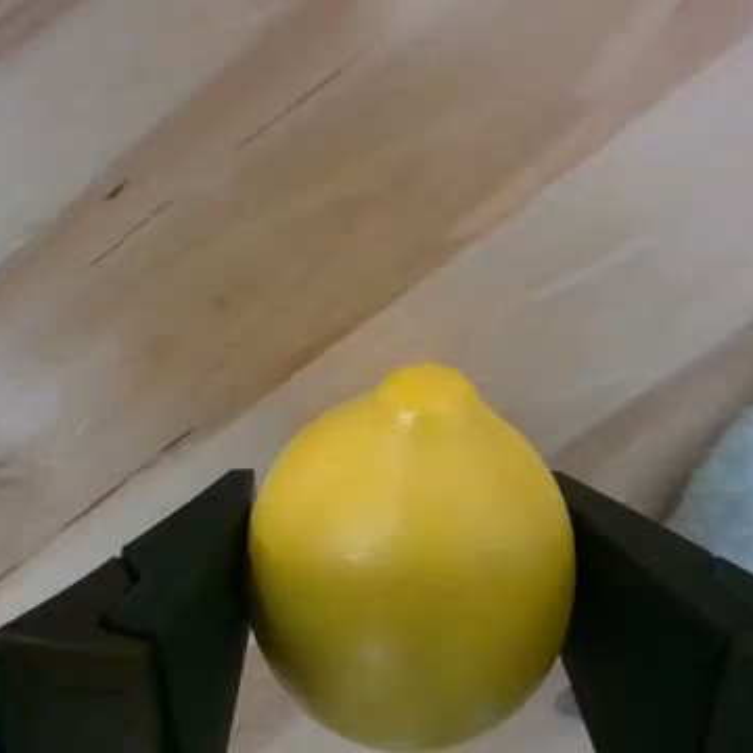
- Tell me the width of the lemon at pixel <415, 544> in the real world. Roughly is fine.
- 42 millimetres.
